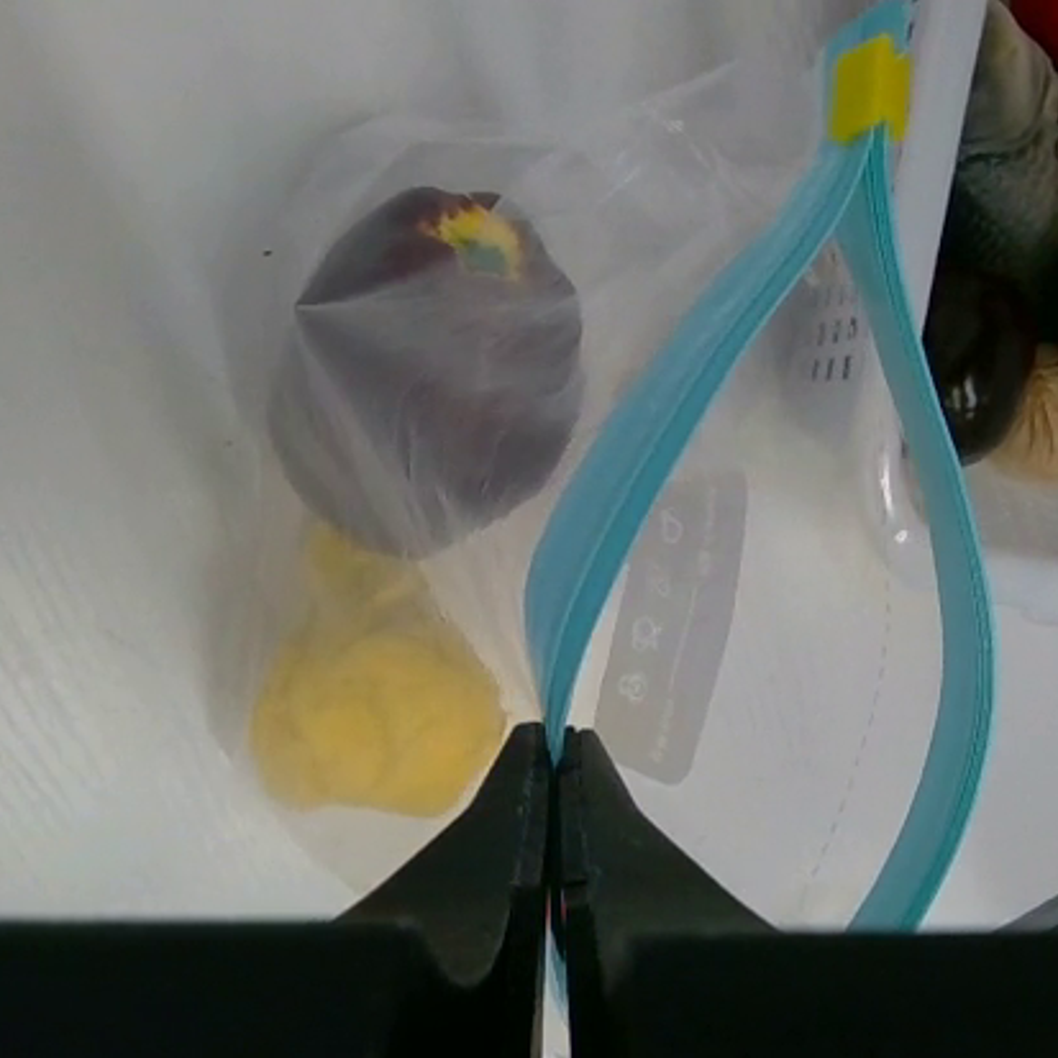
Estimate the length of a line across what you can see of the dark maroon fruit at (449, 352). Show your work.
Actual span ≈ 9.9 cm
Edges: (305, 497), (546, 256)
Span in pixels = √((546 - 305)² + (497 - 256)²) = 341 px
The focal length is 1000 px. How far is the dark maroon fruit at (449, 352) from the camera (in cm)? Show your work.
Distance = focal length · actual span / span in pixels = 1000 · 9.9 / 341 = 29.0 cm
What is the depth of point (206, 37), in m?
0.253
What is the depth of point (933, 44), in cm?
21.2
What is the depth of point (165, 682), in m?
0.290
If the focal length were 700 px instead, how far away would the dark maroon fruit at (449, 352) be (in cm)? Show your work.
Distance = focal length · actual span / span in pixels = 700 · 9.9 / 341 = 20.3 cm
